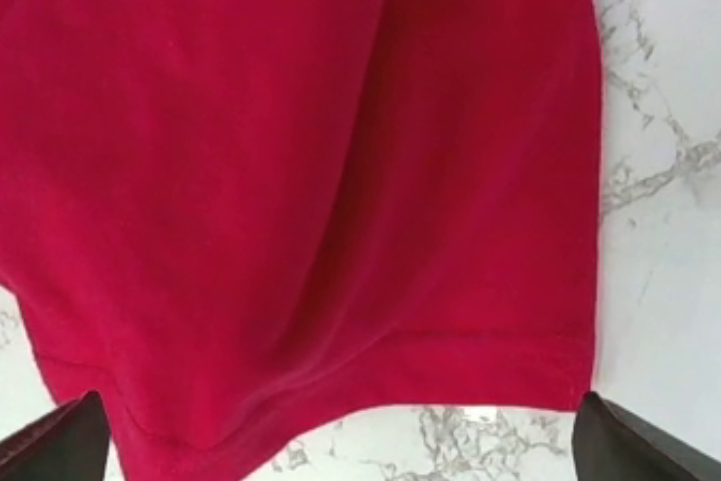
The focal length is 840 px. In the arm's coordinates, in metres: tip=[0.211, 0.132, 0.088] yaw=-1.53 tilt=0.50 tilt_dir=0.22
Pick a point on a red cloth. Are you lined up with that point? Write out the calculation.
Red cloth: at (229, 65)
Going straight down, the gripper lands at: (355, 328)
Offset right in the picture ≈ -0.025 m
Offset up in the picture ≈ 0.058 m
Picture right, in the arm's axes = (cos(yaw), sin(yaw)) = (cos(-1.53), sin(-1.53)) = (0.041, -0.999)
Picture up, in the arm's axes = (-sin(yaw), cos(yaw)) = (0.999, 0.041)
Move = offset right * picture right + offset up * picture up = -0.025 * (0.041, -0.999) + 0.058 * (0.999, 0.041) = (0.057, 0.027) m
New position = tip + move = (0.211, 0.132) + (0.057, 0.027) = (0.268, 0.159) m
Distance to move = sqrt(0.057^2 + 0.027^2) = 0.063 m
Lined up (within 0.02 m)? 0.063 >= 0.02, so no
